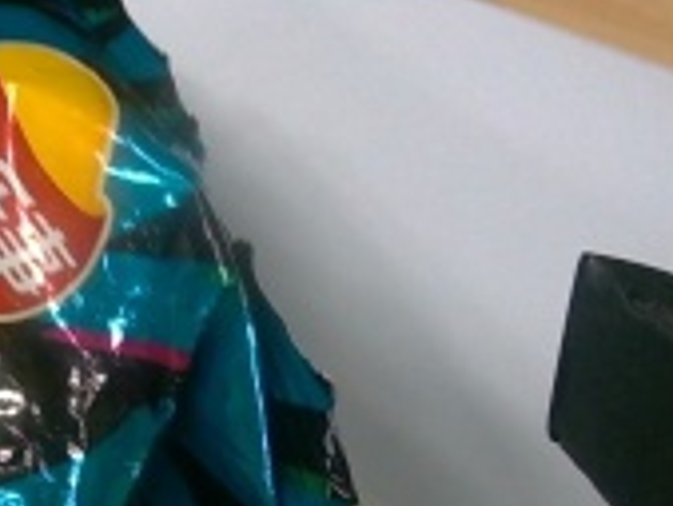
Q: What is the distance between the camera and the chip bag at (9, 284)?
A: 123mm.
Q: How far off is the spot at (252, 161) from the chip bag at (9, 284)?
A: 146mm.
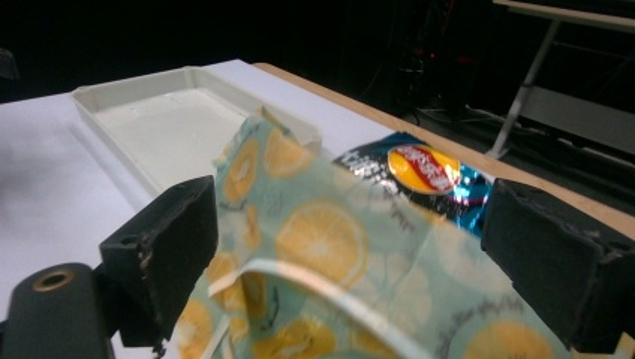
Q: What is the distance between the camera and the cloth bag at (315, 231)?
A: 179mm.
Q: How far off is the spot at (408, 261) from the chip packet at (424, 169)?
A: 115mm.
